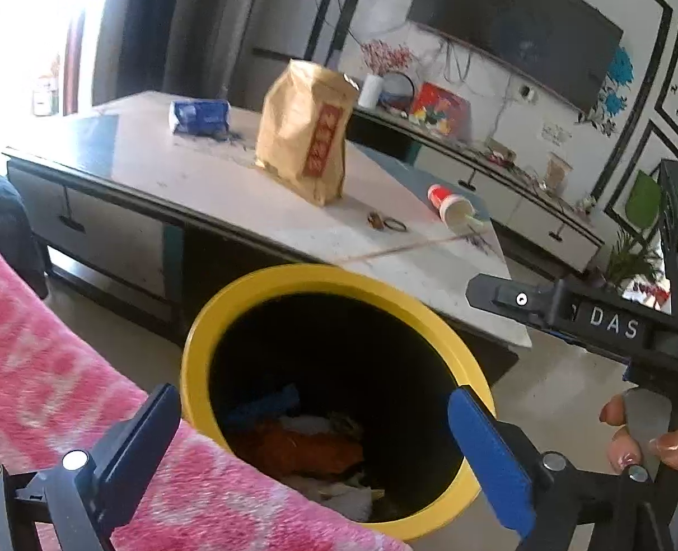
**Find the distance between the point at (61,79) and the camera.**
The point at (61,79) is at a depth of 113.5 cm.

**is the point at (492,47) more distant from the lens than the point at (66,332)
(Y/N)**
Y

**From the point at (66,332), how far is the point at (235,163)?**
The segment joining the point at (66,332) and the point at (235,163) has a length of 61.9 cm.

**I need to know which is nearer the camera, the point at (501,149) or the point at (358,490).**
Checking the point at (501,149) against the point at (358,490), the one with less depth is the point at (358,490).

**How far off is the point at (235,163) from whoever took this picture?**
Measured from the camera, the point at (235,163) is 70.4 cm away.

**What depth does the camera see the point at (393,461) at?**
Relative to the camera, the point at (393,461) sits at a depth of 36.6 cm.

